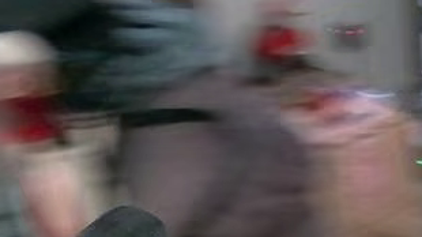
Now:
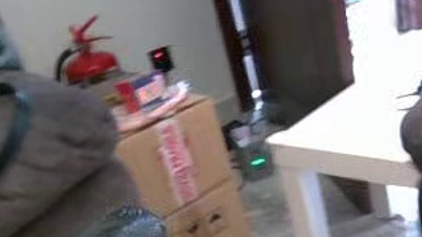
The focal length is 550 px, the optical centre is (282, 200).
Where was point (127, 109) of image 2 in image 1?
[317, 119]
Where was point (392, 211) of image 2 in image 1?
out of view
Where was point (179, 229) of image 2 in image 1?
out of view
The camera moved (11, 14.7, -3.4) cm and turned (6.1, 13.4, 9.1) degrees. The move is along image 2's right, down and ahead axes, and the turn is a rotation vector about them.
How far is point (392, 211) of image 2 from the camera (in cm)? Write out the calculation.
Same point in image 1: out of view, so can't triangulate
Estimated depth: about 135.5 cm
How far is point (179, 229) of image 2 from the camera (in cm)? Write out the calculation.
Same point in image 1: out of view, so can't triangulate
Estimated depth: about 110.7 cm
